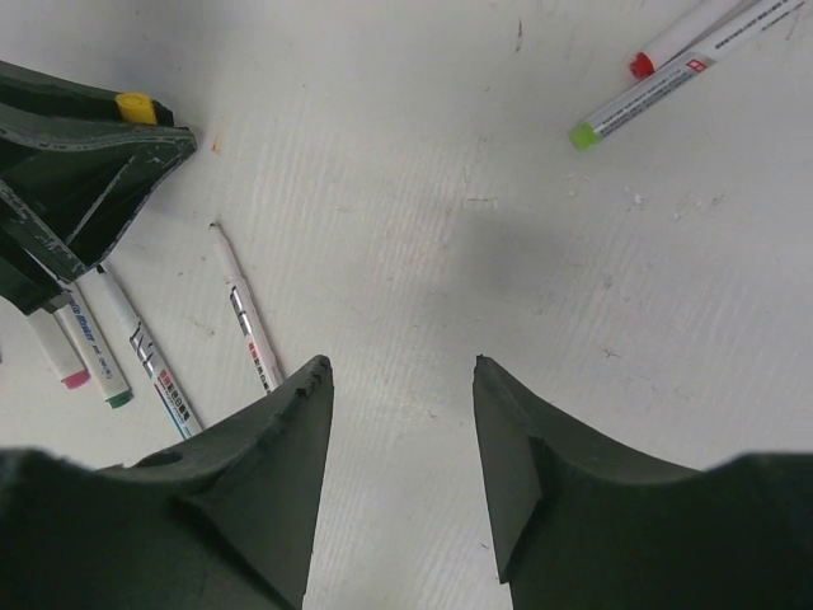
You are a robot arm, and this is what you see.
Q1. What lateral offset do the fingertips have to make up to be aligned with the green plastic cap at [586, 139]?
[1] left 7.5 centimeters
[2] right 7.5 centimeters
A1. [2]

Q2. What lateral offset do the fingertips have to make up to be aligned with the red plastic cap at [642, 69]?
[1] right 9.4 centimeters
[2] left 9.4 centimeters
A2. [1]

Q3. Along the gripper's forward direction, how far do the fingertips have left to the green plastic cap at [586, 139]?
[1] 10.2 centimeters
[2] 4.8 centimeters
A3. [1]

